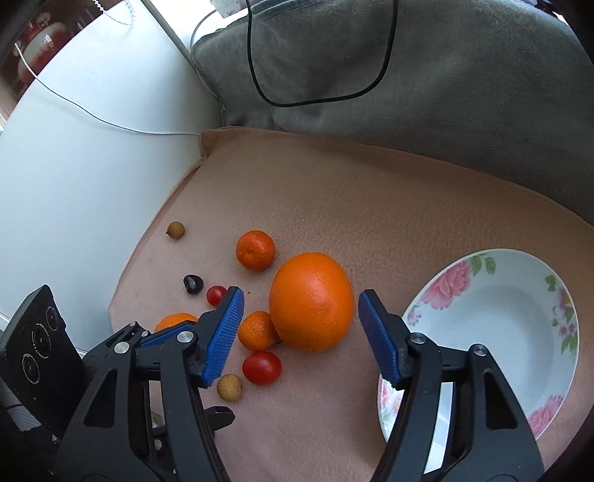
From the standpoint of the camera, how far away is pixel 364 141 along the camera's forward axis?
9.37 inches

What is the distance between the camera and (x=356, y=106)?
20.0 cm

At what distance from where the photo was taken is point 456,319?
13.6 centimetres

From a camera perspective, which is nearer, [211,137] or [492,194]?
[492,194]

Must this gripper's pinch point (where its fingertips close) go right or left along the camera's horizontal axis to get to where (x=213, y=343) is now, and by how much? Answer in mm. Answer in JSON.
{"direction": "left", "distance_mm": 32}

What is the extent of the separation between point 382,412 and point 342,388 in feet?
0.158

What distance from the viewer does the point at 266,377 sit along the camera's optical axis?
159mm

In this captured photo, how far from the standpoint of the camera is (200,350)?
6.8 centimetres

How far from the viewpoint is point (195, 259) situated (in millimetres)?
287

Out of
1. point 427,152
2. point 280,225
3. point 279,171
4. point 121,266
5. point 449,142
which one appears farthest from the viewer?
point 121,266

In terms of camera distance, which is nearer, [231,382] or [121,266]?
[231,382]

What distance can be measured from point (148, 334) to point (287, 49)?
0.969ft

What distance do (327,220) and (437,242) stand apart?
113mm

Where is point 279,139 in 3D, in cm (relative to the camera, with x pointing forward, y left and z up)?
(33.0, 2.9, 14.5)

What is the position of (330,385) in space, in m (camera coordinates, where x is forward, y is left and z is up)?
(0.157, -0.026, -0.125)

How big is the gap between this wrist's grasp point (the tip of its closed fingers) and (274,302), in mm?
36

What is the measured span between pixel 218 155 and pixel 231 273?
24.5 centimetres

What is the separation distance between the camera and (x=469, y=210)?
17.3cm

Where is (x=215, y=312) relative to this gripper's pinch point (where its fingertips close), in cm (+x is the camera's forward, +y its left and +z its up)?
(-3.8, 3.7, 0.2)

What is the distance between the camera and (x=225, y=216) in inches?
11.99

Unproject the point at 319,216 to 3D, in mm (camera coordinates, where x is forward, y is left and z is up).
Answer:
(244, -22, 19)

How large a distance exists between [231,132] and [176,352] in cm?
38.0

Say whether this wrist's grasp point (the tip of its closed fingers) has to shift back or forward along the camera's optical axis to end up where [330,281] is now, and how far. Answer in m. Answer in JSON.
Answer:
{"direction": "forward", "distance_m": 0.023}

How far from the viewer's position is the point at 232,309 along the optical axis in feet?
0.323

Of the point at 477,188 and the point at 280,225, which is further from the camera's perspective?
the point at 280,225

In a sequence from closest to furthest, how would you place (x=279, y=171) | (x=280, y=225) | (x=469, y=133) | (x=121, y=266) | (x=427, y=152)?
(x=469, y=133) → (x=427, y=152) → (x=280, y=225) → (x=279, y=171) → (x=121, y=266)

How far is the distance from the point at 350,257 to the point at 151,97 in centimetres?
40.1
